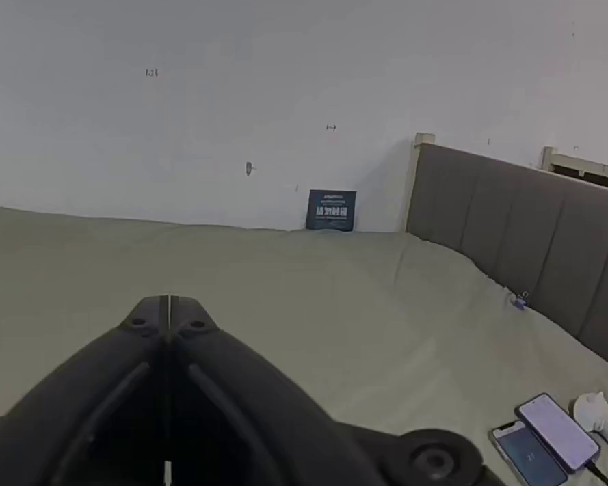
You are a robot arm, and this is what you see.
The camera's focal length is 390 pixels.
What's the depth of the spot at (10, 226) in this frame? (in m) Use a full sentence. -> The spot at (10, 226) lies at roughly 0.8 m from the camera.
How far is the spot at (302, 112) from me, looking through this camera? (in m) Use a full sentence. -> In camera coordinates, the spot at (302, 112) has a depth of 1.2 m.
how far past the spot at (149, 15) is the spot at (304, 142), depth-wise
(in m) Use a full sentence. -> The depth gap between the spot at (149, 15) and the farther spot at (304, 142) is 0.3 m.
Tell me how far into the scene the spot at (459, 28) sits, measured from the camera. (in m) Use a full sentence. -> Along the camera's viewing axis, the spot at (459, 28) is 1.3 m out.
